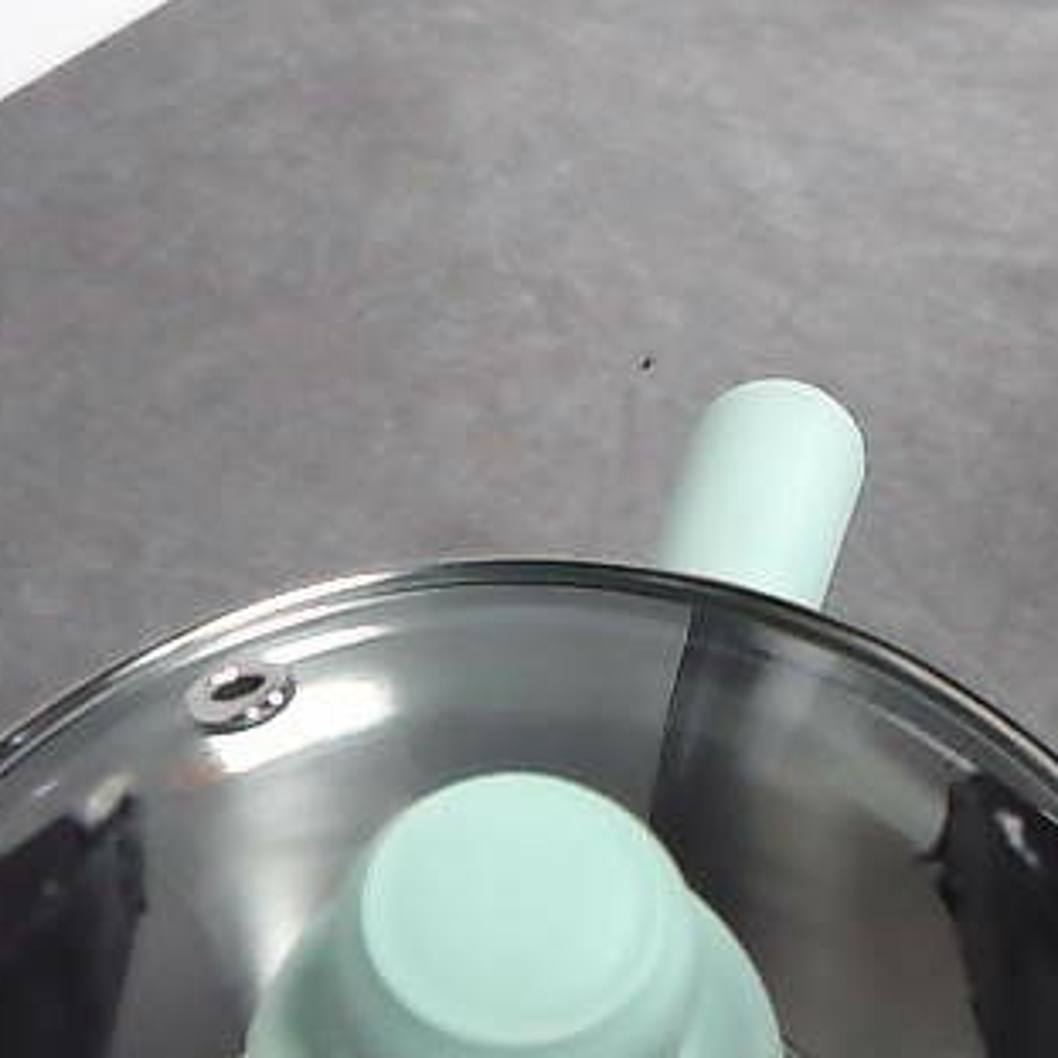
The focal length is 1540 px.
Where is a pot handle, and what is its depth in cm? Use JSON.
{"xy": [773, 467], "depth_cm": 26.3}
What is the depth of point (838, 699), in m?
0.20
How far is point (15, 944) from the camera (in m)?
0.10
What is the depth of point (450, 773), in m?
0.21
